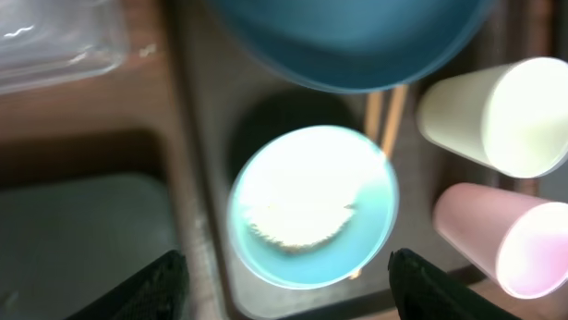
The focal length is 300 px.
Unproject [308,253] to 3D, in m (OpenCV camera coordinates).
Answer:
(0.021, 0.078, 0.251)

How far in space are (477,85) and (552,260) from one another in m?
0.15

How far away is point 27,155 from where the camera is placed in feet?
0.68

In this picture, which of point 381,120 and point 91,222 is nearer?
point 91,222

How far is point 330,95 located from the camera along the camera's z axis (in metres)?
0.24

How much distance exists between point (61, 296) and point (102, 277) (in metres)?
0.03

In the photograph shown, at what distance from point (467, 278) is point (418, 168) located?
0.14 m

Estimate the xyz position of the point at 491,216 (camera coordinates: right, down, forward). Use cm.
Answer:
(15.6, 4.3, 22.1)

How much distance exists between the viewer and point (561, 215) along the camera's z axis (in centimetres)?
20.9

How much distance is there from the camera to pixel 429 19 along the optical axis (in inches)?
8.31

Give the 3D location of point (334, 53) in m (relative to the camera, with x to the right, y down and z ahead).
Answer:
(0.038, -0.080, 0.225)

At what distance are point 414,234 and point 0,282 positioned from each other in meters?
0.34

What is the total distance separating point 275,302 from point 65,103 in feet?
0.76

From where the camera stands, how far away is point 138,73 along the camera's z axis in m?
0.21

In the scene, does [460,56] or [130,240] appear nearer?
[130,240]

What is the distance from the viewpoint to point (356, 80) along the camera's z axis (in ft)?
0.65

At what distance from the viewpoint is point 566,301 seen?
1.176ft

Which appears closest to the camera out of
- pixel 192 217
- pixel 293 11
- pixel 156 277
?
pixel 156 277

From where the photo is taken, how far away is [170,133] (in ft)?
0.74

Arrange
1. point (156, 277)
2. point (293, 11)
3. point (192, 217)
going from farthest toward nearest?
point (192, 217), point (293, 11), point (156, 277)

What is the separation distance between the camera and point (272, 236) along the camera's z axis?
0.812 ft

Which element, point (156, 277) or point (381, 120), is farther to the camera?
point (381, 120)

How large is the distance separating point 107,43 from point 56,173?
99mm
